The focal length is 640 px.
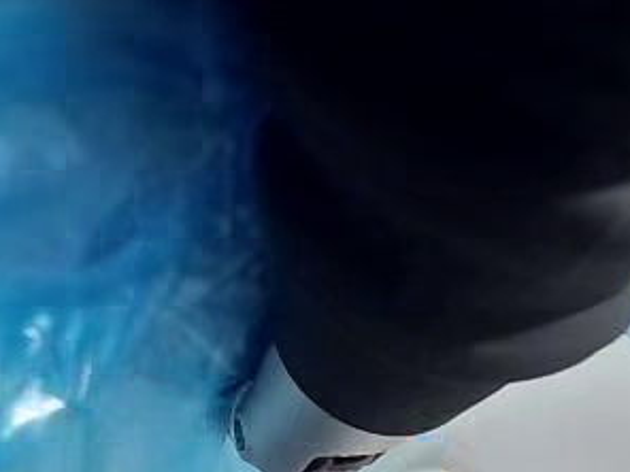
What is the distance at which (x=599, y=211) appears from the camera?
4.44 inches

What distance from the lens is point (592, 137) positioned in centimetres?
10.6

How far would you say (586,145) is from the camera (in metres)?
0.106

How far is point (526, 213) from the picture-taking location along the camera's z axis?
107mm
